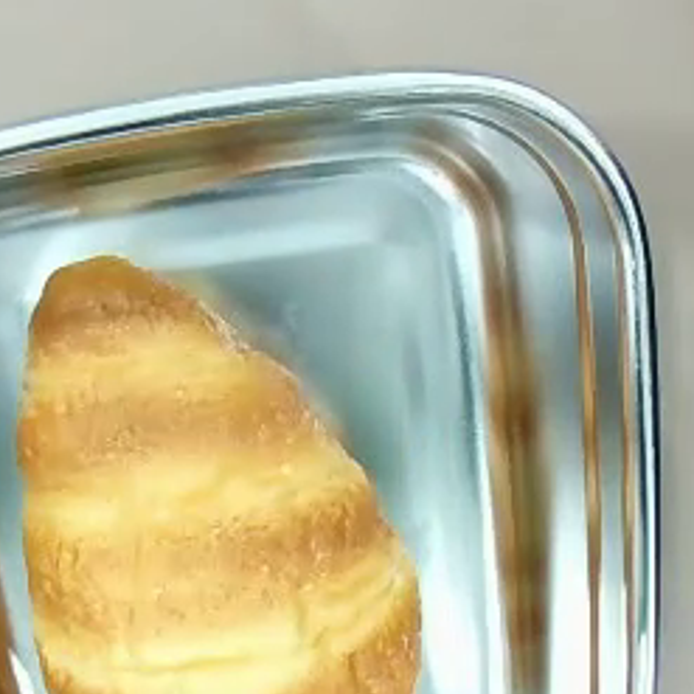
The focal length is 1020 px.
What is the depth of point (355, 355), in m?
0.190
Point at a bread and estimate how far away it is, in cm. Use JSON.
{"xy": [223, 588], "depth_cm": 15.4}
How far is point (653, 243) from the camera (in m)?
0.188
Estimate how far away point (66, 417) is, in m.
0.157
